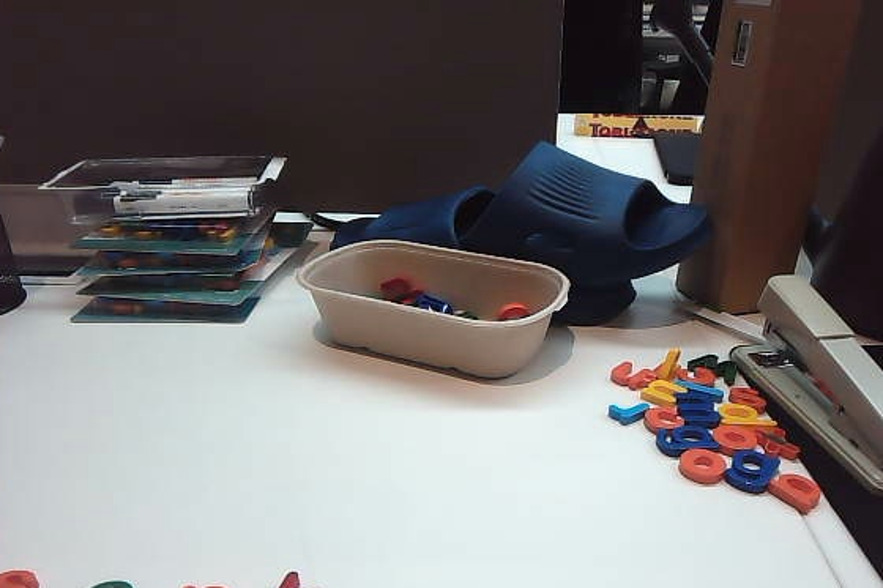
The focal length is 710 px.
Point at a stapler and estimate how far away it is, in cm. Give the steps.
Location: (812, 366)
Opposite edges: (804, 427), (873, 363)
Apparent size = √((873 − 804)² + (427 − 363)²) = 94 px
Actual size ≈ 5.1 cm
Distance = focal length × actual size ÷ apparent size = 710 × 5.1 ÷ 94 = 38.5 cm
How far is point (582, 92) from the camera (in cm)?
282.6
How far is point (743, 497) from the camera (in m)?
0.370
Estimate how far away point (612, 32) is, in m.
2.769
